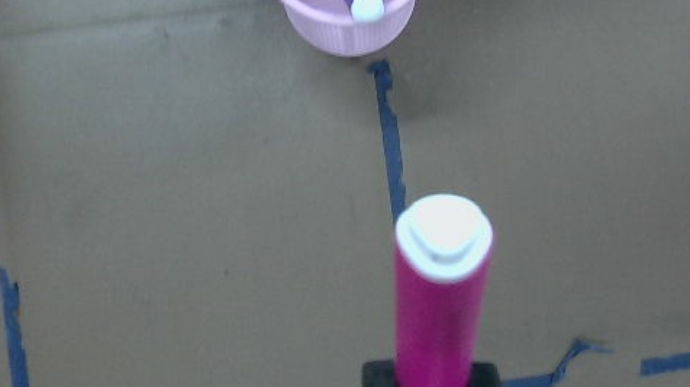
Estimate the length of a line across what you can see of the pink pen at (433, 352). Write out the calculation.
True size ≈ 1.5 cm
Edge pixels: (396, 352), (471, 352)
Size in the image = 471 - 396 = 75 px
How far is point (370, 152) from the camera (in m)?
0.411
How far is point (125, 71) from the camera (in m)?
0.408
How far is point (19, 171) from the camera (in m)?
0.404
